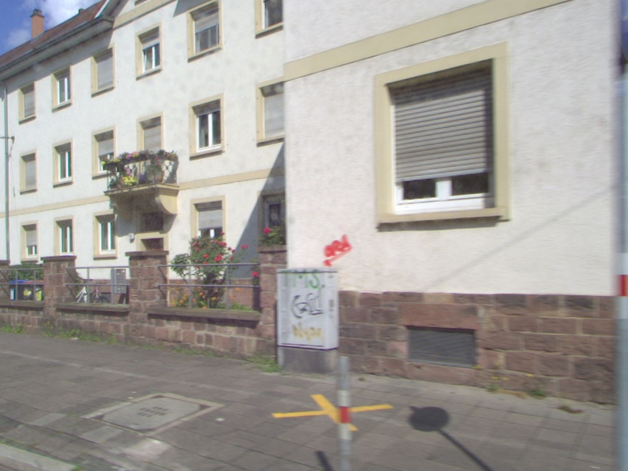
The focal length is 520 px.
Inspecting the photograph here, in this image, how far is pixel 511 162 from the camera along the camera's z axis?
587 cm

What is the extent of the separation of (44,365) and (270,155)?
9.07 meters

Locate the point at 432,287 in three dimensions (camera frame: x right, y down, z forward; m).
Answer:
(1.35, 0.58, 6.24)

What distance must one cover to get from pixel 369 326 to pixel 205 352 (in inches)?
112

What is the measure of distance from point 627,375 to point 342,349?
9.67ft

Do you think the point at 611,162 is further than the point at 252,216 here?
No

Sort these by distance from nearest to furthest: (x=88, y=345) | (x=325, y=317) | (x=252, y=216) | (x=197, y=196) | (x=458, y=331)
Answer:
(x=458, y=331)
(x=325, y=317)
(x=88, y=345)
(x=252, y=216)
(x=197, y=196)

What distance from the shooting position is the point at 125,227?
18212mm

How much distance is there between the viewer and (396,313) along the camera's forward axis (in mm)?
6364

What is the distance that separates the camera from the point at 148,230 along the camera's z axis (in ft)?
59.4

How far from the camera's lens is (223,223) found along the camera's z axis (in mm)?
15775

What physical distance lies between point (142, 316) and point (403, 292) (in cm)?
477

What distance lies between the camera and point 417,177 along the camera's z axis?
6.53m

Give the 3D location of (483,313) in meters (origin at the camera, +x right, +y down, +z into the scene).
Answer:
(1.81, 0.81, 5.86)

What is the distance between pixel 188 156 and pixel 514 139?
12525 mm

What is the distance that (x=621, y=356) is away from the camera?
5.18 metres

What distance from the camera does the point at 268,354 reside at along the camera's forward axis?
7284mm

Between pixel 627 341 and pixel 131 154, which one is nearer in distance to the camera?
pixel 627 341

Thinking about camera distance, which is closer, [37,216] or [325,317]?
[325,317]

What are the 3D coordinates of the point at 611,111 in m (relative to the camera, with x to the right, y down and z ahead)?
(2.80, -1.12, 5.43)

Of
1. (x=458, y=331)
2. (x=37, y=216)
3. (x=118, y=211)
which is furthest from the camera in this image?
(x=37, y=216)

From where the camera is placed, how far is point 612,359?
5253 mm

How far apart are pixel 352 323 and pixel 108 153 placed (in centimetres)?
1554
